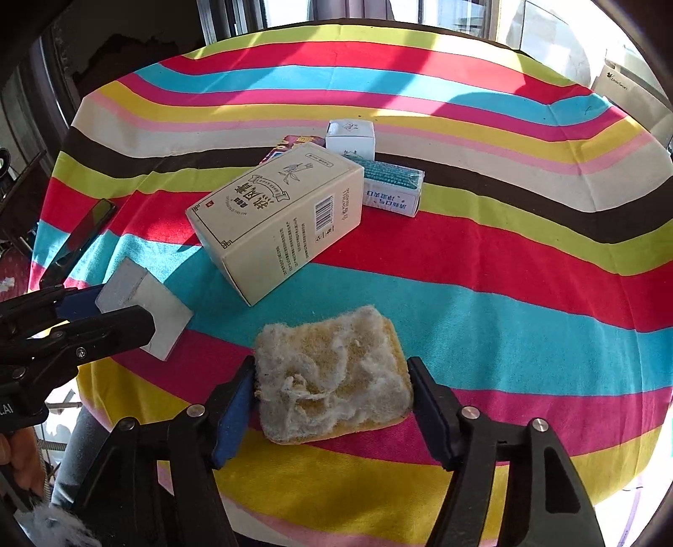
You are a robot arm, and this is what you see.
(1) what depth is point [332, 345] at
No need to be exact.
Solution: 10 cm
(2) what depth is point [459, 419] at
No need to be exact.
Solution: 7 cm
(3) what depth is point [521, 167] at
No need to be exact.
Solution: 23 cm
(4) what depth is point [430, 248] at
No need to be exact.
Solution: 17 cm
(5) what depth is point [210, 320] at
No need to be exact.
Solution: 15 cm
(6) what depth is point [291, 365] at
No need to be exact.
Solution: 10 cm
